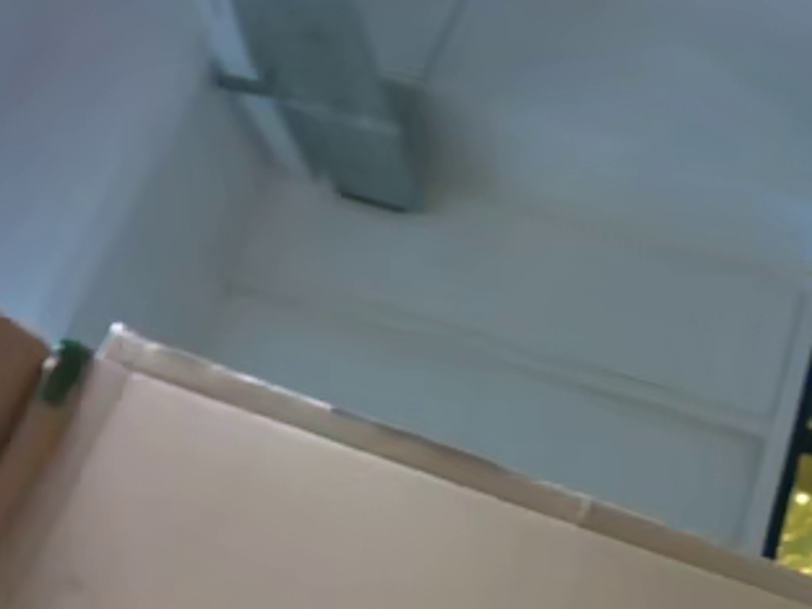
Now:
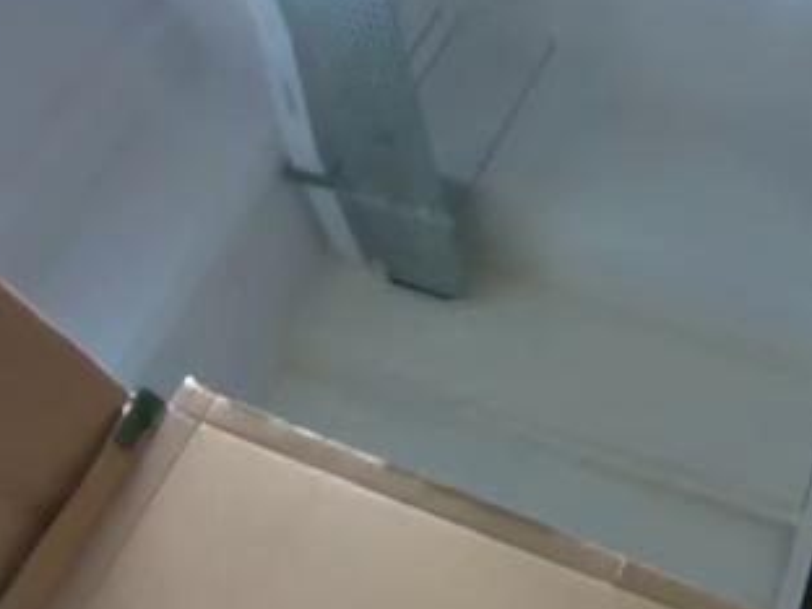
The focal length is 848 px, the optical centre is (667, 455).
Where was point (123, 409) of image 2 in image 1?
[45, 364]
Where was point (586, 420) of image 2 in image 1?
[549, 334]
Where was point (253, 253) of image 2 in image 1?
[188, 168]
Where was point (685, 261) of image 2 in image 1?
[645, 165]
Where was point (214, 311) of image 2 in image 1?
[152, 232]
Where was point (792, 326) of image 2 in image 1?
[757, 231]
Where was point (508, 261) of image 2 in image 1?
[461, 169]
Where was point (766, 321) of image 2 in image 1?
[730, 227]
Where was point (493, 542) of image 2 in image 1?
[448, 485]
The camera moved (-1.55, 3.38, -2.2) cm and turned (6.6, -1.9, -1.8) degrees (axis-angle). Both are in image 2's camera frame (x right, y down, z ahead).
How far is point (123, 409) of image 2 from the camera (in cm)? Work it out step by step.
Match in image 1: (45, 364)
Lens distortion: too large to triangulate
Depth ≈ 82.0 cm
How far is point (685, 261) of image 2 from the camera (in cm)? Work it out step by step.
Match in image 1: (645, 165)
Lens distortion: small
Corrected for the turn = (645, 165) rotated by (-6.6, 1.9, 1.8) degrees = (681, 270)
Shift in y = 270 - 261 = 9 px, too small to triangulate
Depth ≈ 262.1 cm
